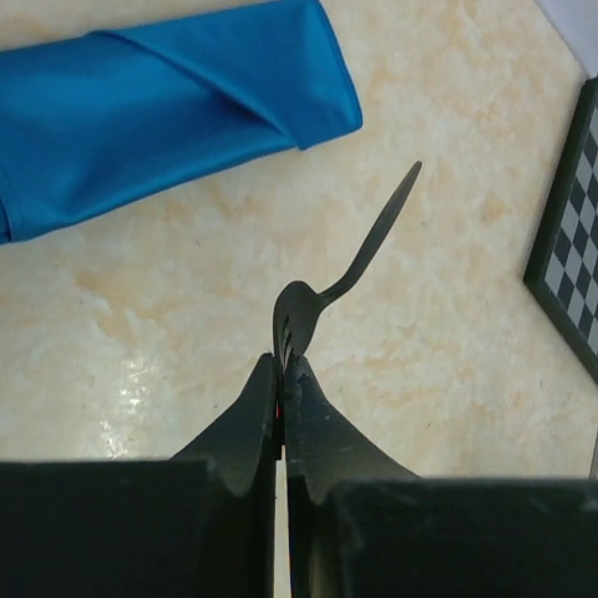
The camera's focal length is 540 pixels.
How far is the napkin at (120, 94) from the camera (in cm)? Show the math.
True span: about 8.2 cm
Endpoints: (100, 32), (152, 193)
Apparent span = sqrt((152 - 100)^2 + (193 - 32)^2) = 169 px
Distance from the camera = focal length * true span / apparent span = 540 * 8.2 / 169 = 26.2 cm
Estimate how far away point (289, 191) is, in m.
0.363
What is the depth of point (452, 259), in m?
0.494
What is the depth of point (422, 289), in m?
0.464
